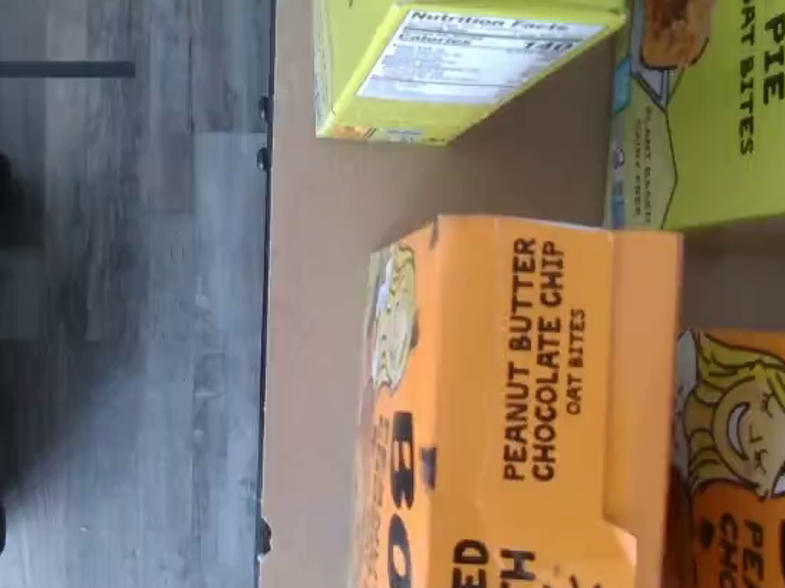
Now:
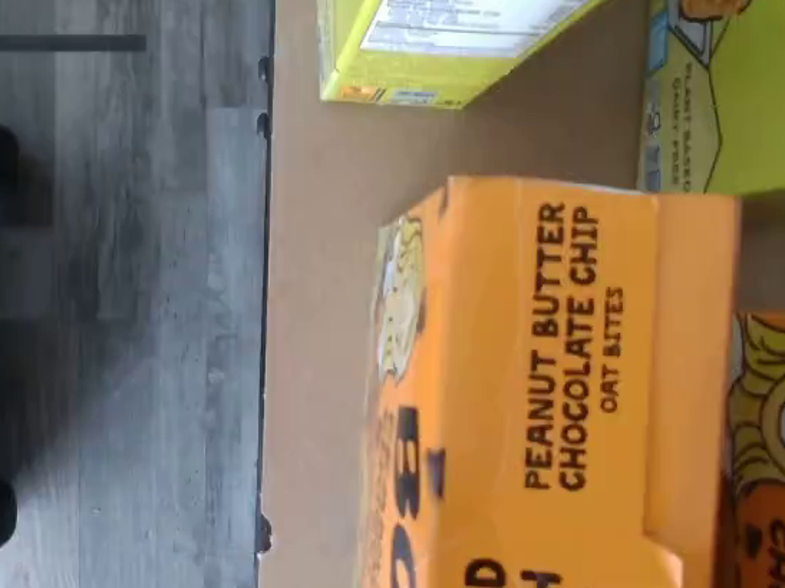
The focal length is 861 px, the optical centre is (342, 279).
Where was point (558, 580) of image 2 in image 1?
[533, 557]
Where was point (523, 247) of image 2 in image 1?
[500, 275]
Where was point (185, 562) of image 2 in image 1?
[172, 580]
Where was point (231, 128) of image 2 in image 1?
[219, 152]
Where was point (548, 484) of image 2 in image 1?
[523, 475]
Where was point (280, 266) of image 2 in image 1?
[279, 288]
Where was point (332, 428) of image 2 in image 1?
[327, 438]
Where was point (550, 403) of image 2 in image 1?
[524, 407]
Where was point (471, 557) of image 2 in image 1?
[459, 538]
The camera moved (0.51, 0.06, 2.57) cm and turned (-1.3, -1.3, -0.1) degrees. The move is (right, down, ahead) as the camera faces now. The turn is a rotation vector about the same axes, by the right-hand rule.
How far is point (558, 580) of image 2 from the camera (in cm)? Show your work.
Same point in image 1: (533, 557)
Lens distortion: small
With the camera's turn undone = (533, 557) rotated by (1.3, 1.3, 0.1) degrees = (552, 537)
Shift in y = 537 − 580 = -43 px
Pixels from centre = 537 − 279 = 258 px
Depth = (focal length × move down − pixels from centre × move ahead) / shift = (861 × 0.06 − 258 × 2.57) / (-43) = (51.66 − 663.06) / (-43) = -611.4 / (-43) = 14.2 cm
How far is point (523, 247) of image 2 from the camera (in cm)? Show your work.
Same point in image 1: (500, 275)
Lens distortion: small
With the camera's turn undone = (500, 275) rotated by (1.3, 1.3, 0.1) degrees = (520, 256)
Shift in y = 256 − 247 = 9 px, too small to triangulate
Depth ≈ 14.4 cm
